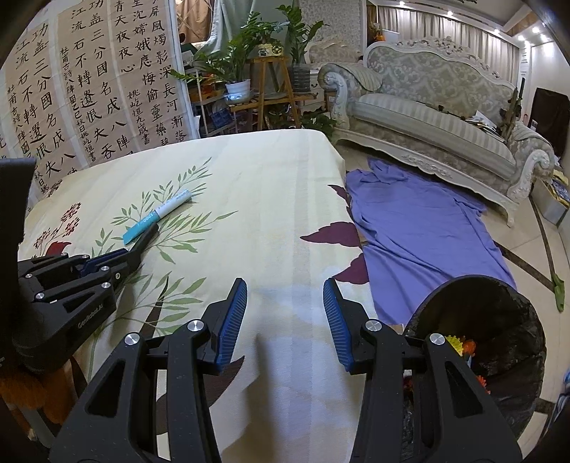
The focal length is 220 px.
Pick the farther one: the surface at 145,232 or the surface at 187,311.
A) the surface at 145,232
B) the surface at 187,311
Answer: A
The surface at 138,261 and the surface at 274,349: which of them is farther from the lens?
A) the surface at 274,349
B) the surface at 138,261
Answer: B
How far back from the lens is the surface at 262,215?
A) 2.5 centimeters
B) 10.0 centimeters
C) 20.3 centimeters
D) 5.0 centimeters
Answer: C
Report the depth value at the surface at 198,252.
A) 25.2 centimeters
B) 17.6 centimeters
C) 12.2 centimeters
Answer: B
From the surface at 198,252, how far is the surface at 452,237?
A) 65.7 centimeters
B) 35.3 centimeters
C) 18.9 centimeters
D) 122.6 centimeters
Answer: D
